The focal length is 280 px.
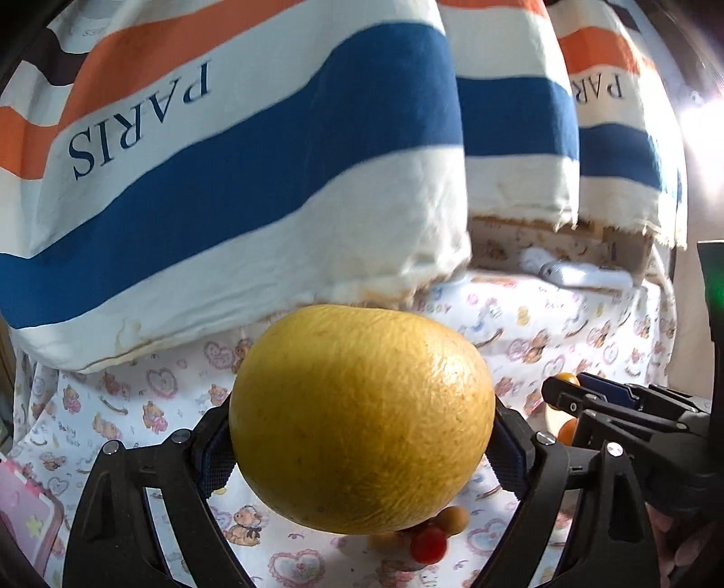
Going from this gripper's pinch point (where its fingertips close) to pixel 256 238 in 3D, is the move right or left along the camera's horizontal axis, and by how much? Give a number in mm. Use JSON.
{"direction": "left", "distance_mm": 50}

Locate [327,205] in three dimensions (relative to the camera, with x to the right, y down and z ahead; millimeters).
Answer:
(-13, -37, 101)

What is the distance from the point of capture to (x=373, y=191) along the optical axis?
3.49 inches

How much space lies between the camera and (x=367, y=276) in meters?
0.096

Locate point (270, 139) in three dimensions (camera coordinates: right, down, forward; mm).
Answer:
(-43, -78, 112)

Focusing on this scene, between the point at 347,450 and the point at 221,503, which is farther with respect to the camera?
the point at 221,503

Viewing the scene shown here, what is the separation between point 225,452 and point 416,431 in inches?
2.55

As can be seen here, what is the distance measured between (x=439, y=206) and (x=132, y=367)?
0.279m

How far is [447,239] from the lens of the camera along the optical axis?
9.2cm

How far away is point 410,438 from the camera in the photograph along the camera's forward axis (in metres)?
0.062

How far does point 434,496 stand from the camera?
6.3cm

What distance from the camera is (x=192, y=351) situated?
198 mm

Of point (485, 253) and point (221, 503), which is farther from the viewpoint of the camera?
point (485, 253)

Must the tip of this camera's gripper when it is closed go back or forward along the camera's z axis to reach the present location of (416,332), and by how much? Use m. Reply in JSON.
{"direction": "back", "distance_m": 0.056}

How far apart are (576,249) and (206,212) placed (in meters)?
0.481

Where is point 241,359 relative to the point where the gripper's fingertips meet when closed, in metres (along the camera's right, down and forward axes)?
(-0.094, 0.011, 0.072)

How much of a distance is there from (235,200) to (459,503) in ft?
0.820

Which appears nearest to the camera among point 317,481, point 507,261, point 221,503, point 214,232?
point 317,481

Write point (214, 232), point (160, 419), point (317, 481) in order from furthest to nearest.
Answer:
1. point (160, 419)
2. point (214, 232)
3. point (317, 481)

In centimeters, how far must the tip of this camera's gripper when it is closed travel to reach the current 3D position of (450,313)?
10.9

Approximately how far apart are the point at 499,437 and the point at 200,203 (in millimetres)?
170

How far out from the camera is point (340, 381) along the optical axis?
6.5 cm

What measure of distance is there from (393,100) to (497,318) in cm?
19.1

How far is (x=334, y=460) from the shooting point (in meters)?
0.060

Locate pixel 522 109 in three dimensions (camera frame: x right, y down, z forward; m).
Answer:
(0.110, -0.131, 0.132)

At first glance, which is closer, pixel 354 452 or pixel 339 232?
pixel 354 452

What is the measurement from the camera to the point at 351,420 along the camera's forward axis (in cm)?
6.2
